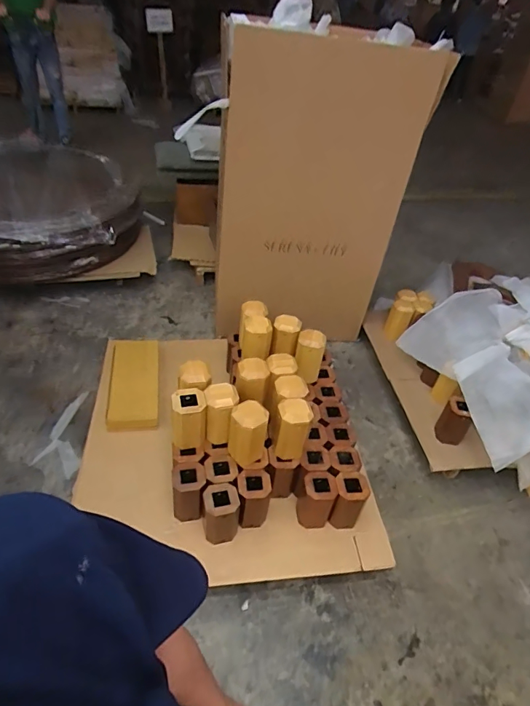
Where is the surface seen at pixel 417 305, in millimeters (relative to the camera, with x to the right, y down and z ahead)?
(833, -261, 2417)

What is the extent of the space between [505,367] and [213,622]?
1410 millimetres

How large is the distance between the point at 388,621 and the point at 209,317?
69.25 inches

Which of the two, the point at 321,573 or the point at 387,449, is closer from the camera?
the point at 321,573

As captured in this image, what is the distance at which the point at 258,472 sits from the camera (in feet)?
4.618

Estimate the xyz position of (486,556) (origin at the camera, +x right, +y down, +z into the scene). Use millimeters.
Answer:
(791, 726, 1578)

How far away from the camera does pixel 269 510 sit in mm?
1520

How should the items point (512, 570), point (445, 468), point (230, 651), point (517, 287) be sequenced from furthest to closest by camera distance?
1. point (517, 287)
2. point (445, 468)
3. point (512, 570)
4. point (230, 651)

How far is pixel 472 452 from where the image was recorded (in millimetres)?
1759

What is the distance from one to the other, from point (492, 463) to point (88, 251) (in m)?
2.420

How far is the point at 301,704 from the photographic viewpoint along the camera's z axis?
46.80 inches

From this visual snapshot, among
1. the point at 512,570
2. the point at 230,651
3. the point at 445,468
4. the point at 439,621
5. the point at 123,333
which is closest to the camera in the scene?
the point at 230,651

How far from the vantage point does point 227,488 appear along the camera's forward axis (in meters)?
1.354

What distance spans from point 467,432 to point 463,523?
350 millimetres

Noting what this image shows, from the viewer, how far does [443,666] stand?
51.07 inches

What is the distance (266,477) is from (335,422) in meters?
0.367

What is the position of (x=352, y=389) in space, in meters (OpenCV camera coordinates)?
(0.445, 0.183, 2.246)

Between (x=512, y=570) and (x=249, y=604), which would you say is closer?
(x=249, y=604)

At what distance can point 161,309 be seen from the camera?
9.350ft

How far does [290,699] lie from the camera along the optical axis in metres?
1.194

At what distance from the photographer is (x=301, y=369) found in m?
1.762

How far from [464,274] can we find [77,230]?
7.411 feet

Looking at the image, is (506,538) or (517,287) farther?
(517,287)
